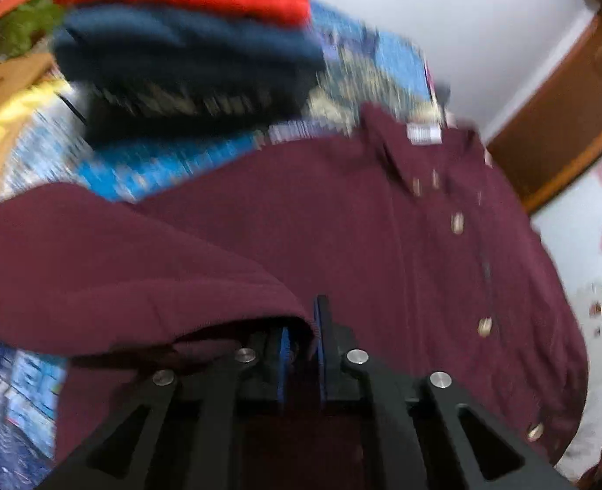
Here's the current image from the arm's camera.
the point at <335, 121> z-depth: 0.299m
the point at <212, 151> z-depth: 0.270m
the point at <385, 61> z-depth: 0.551m
